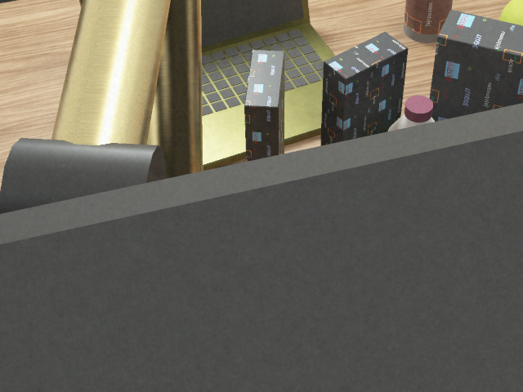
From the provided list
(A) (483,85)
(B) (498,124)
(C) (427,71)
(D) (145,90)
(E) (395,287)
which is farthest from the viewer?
(C) (427,71)

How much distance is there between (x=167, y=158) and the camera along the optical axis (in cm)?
99.2

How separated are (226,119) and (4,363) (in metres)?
0.795

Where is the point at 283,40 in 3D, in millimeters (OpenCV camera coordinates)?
(30, -212, 1444)

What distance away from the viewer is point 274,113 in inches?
43.64

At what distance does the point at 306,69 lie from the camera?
140.0 cm

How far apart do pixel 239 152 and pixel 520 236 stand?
0.701 metres

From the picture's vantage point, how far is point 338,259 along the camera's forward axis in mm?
588

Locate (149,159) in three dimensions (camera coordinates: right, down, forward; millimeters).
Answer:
(-68, -22, 646)

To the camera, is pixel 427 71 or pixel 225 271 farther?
pixel 427 71

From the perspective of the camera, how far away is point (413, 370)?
2.274 ft

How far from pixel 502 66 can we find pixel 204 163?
0.375m

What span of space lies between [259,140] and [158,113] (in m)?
0.191

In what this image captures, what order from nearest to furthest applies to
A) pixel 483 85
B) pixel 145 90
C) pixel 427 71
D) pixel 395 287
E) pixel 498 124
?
1. pixel 498 124
2. pixel 395 287
3. pixel 145 90
4. pixel 483 85
5. pixel 427 71

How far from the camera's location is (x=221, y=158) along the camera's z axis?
1287 millimetres

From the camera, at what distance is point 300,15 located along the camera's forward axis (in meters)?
1.462

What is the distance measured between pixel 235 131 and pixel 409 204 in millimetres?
762

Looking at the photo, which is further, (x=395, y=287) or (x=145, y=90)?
(x=145, y=90)

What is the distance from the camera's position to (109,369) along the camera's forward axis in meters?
0.599

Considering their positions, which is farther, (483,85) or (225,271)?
(483,85)

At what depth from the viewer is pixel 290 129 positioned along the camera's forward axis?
4.335ft

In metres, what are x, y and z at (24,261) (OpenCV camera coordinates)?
(-0.116, 0.032, 0.518)

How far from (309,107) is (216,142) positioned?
0.133m
